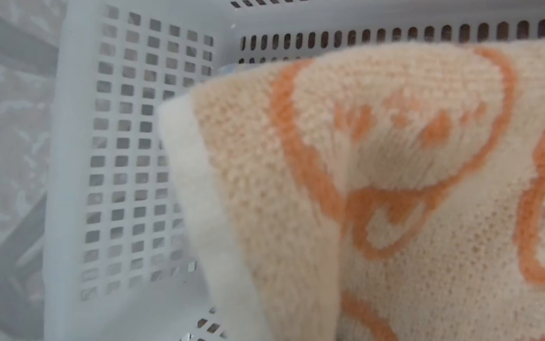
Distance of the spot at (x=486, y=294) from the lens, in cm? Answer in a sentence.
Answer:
The depth of the spot at (x=486, y=294) is 8cm.
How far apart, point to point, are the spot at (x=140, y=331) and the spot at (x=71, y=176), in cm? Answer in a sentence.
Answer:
From the spot at (x=140, y=331) to the spot at (x=71, y=176) it is 10cm.
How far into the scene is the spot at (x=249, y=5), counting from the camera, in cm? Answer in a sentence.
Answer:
The spot at (x=249, y=5) appears at a camera distance of 24cm.
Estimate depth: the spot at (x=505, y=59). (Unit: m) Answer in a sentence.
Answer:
In camera coordinates, the spot at (x=505, y=59) has a depth of 0.07m.
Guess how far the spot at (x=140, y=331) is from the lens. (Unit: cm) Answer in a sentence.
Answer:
The spot at (x=140, y=331) appears at a camera distance of 24cm.
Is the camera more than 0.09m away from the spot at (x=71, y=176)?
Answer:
yes
